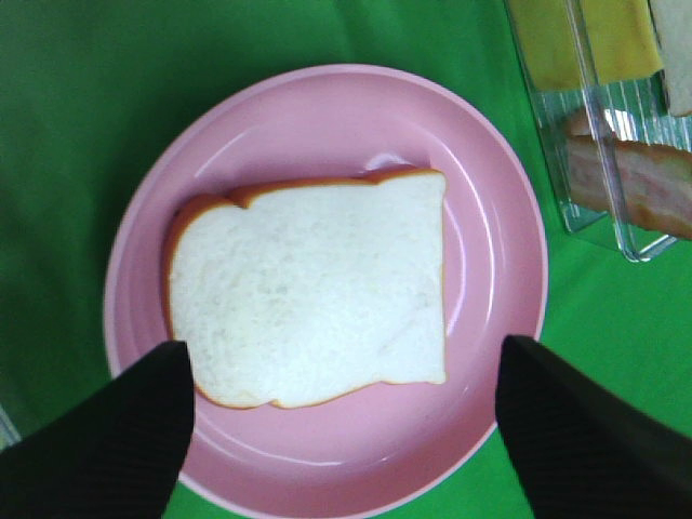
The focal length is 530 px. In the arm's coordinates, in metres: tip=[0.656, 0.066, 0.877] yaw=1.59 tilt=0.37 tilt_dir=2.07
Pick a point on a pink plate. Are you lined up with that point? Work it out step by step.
Pink plate: at (357, 454)
Where the gripper would land: (253, 262)
Gap right in the image ≈ 0.053 m
Gap up in the image ≈ -0.106 m
Image right, in the arm's axes = (cos(yaw), sin(yaw)) = (cos(1.59), sin(1.59)) = (-0.019, 1.000)
Image up, in the arm's axes = (-sin(yaw), cos(yaw)) = (-1.000, -0.019)
Move = gap right × image right + gap up × image up = 0.053 × (-0.019, 1.000) + (-0.106) × (-1.000, -0.019) = (0.105, 0.055) m
Target = tip + move = (0.656, 0.066) + (0.105, 0.055) = (0.761, 0.121) m
Length of the move = √(0.105² + 0.055²) = 0.119 m
Lined up (within 0.02 m)? 0.119 ≥ 0.02, so no
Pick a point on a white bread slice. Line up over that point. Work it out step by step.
White bread slice: at (304, 283)
Where the gripper would land: (253, 262)
Gap right in the image ≈ 0.022 m
Gap up in the image ≈ -0.011 m
Image right, in the arm's axes = (cos(yaw), sin(yaw)) = (cos(1.59), sin(1.59)) = (-0.019, 1.000)
Image up, in the arm's axes = (-sin(yaw), cos(yaw)) = (-1.000, -0.019)
Move = gap right × image right + gap up × image up = 0.022 × (-0.019, 1.000) + (-0.011) × (-1.000, -0.019) = (0.011, 0.022) m
Target = tip + move = (0.656, 0.066) + (0.011, 0.022) = (0.667, 0.088) m
Length of the move = √(0.011² + 0.022²) = 0.025 m
Lined up before the move (within 0.02 m)? 0.025 ≥ 0.02, so no
